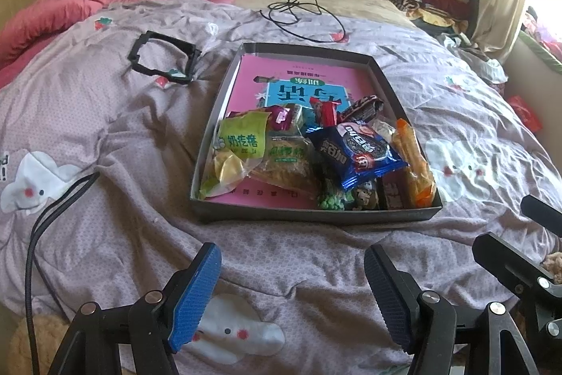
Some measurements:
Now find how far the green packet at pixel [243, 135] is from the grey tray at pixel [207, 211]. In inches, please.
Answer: About 3in apart.
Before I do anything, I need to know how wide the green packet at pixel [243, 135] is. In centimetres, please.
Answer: 4cm wide.
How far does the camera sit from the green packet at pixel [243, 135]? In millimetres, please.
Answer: Close to 211mm.
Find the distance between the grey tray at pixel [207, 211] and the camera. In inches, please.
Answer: Close to 8in.
